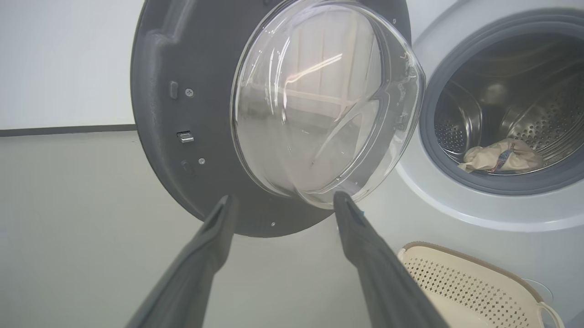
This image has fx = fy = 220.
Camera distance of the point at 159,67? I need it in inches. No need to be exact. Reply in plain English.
The point at 159,67 lies at roughly 8 inches from the camera.
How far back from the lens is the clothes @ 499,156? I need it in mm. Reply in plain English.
Measured from the camera, the clothes @ 499,156 is 507 millimeters away.
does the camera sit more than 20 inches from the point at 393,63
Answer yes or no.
no
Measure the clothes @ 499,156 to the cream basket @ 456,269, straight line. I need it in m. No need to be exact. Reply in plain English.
The 3D distance between the clothes @ 499,156 and the cream basket @ 456,269 comes to 0.29 meters.
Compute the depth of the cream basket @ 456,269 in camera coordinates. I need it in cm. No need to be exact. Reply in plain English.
In camera coordinates, the cream basket @ 456,269 has a depth of 54 centimeters.
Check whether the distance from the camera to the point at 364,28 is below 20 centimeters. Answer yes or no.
no
